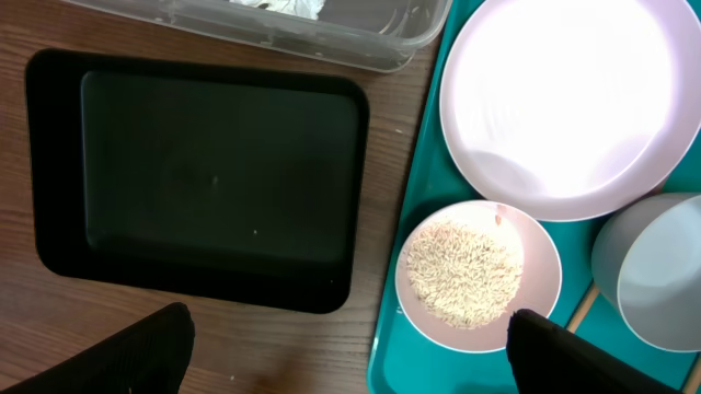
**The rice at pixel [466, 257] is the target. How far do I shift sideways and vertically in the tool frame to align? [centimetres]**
Aligning the claw with the rice at pixel [466, 257] in the gripper's frame takes 9.5 cm right and 10.2 cm down.

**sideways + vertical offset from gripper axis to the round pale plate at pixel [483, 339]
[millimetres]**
The gripper should go 104 mm right and 151 mm down.

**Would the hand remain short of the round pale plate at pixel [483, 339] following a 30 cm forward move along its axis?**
nope

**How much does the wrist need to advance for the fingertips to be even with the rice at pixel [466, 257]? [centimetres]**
Roughly 17.2 cm.

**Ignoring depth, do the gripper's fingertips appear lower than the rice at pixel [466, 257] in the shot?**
Yep.

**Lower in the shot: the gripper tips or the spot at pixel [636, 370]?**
In the shot, the spot at pixel [636, 370] appears lower than the gripper tips.

